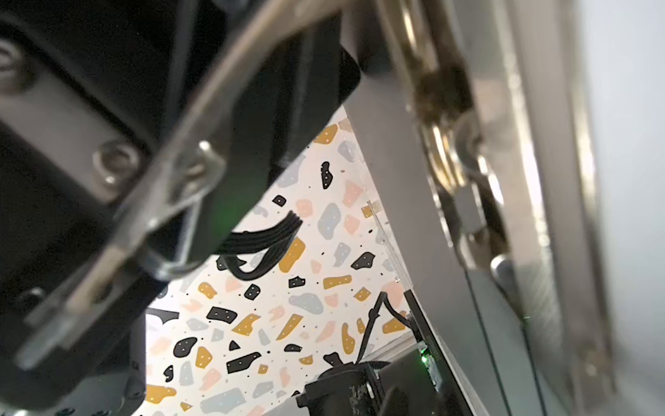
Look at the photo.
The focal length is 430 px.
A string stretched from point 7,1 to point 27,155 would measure 23 millimeters.
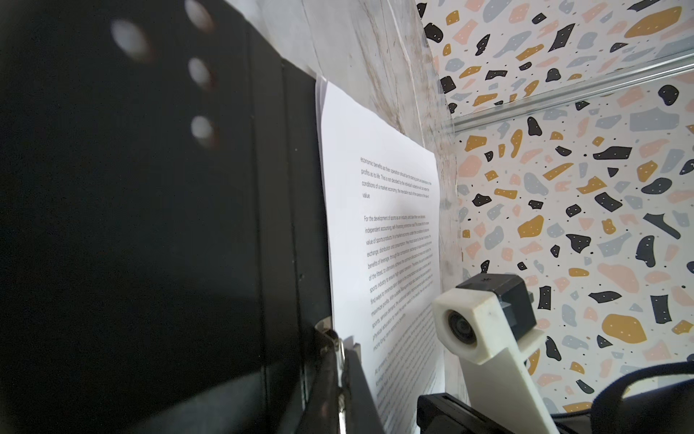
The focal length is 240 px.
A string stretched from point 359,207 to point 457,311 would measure 74 millimeters.
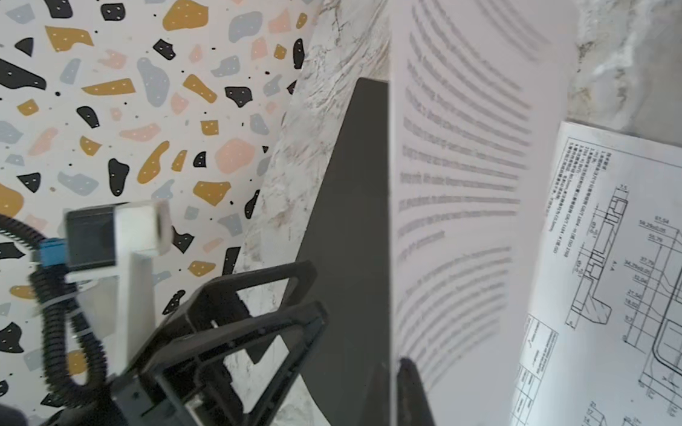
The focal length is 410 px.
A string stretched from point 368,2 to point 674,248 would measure 426 millimeters.
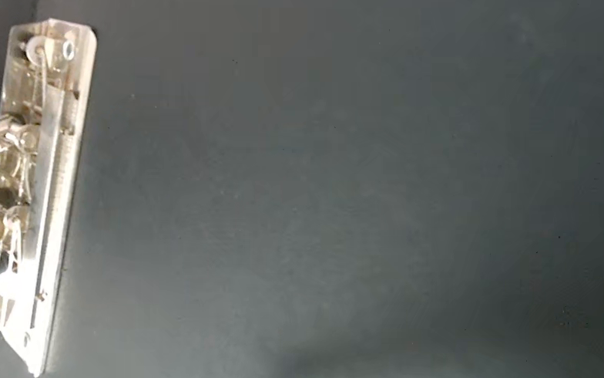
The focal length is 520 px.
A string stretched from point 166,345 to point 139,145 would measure 46 millimeters.
